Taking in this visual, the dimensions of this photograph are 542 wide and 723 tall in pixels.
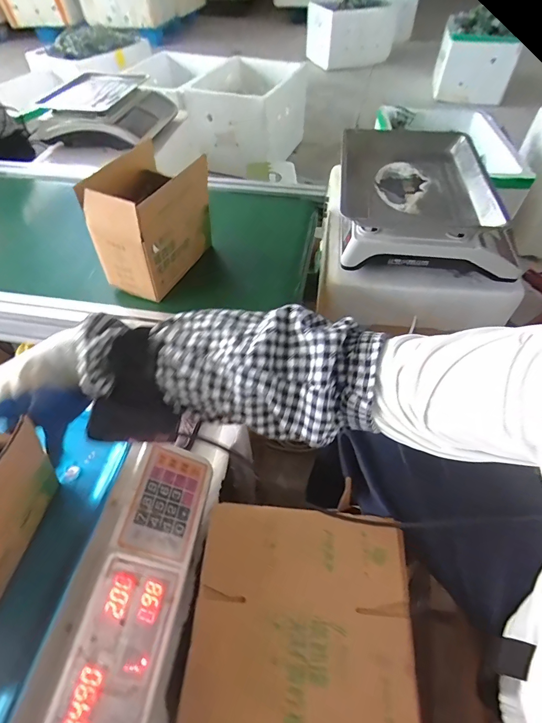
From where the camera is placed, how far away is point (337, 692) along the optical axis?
35.3 centimetres

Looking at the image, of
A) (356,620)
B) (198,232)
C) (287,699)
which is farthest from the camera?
(198,232)

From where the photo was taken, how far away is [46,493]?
373 mm

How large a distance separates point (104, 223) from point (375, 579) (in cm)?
58.1

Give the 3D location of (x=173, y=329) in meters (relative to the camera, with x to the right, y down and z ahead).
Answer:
(-0.081, -0.026, 0.310)

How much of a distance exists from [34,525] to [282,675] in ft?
0.924

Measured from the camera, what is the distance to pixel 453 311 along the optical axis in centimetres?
75.0

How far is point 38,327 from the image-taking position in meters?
0.623

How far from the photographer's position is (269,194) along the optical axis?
0.899m

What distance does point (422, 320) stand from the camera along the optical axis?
0.785 metres

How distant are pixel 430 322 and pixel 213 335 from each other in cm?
61.8

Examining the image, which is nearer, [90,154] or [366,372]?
[366,372]

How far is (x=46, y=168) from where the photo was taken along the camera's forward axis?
3.305 feet

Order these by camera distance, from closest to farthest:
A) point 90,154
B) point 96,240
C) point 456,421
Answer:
point 456,421, point 96,240, point 90,154

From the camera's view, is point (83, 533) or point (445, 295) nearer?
point (83, 533)

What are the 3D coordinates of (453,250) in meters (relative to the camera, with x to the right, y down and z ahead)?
(0.326, -0.199, 0.665)

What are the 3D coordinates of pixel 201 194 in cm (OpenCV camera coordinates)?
(-11.9, -28.3, 63.2)

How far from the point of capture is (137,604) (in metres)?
0.383

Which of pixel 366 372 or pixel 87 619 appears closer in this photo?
pixel 366 372

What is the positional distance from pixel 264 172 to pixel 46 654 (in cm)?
153.0

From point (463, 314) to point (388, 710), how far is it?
25.46 inches

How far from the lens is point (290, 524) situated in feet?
1.449

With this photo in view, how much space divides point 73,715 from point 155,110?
1636mm
